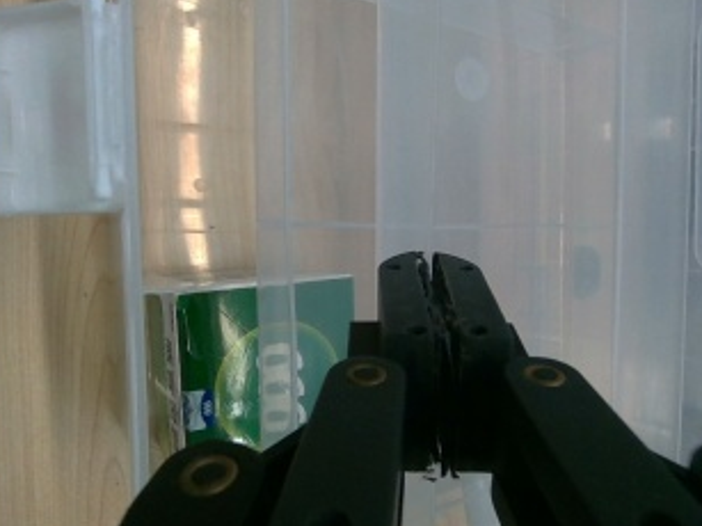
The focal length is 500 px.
Depth estimate for point (30, 346), please. I need it in centimeters. Just the number. 22.7
Looking at this photo, what's the depth of point (533, 458) in centimeters? Just the number. 6.0
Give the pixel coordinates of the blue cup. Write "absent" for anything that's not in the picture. absent
Let me know the depth of the green carton. I need it in centimeters. Just the number. Write "absent" for anything that's not in the picture. 19.6
